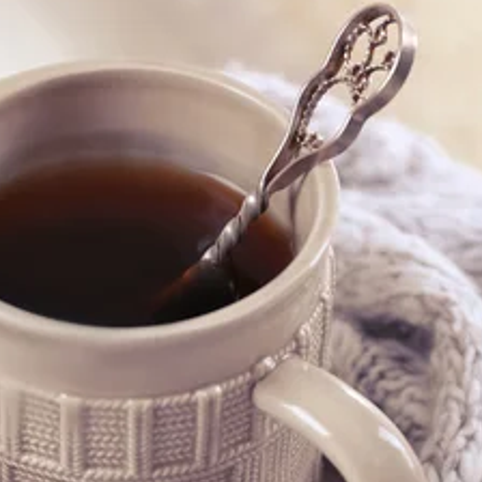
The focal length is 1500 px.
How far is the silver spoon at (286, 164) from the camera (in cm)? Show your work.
Opposite edges: (393, 7), (180, 320)
Real size parallel to the image plane ≈ 11.3 cm
Apparent size = √((393 - 180)² + (320 - 7)²) = 379 px
Depth = focal length × real size / apparent size = 1500 × 11.3 / 379 = 44.7 cm
